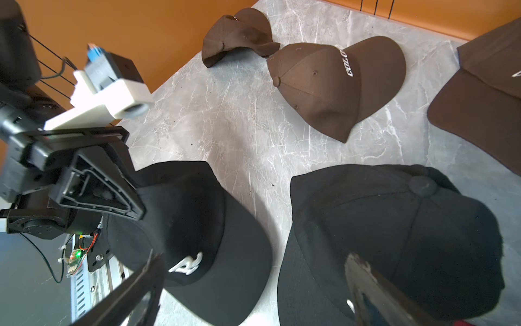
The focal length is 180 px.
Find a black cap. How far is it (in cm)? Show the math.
Pixel: (196, 226)
Edge pixels: (138, 195), (265, 283)
Size in pixels = sqrt((265 - 138)^2 + (283 - 195)^2) = 155 px
True size: about 20.2 cm
Distance = focal length * true size / size in pixels = 180 * 20.2 / 155 = 23.5 cm
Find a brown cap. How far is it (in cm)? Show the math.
Pixel: (337, 85)
Edge pixels: (315, 44), (377, 110)
Size in pixels = sqrt((377 - 315)^2 + (110 - 44)^2) = 91 px
True size: about 15.0 cm
Distance = focal length * true size / size in pixels = 180 * 15.0 / 91 = 29.7 cm
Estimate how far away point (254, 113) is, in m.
0.407
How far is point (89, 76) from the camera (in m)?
0.157
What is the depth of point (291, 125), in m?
0.363
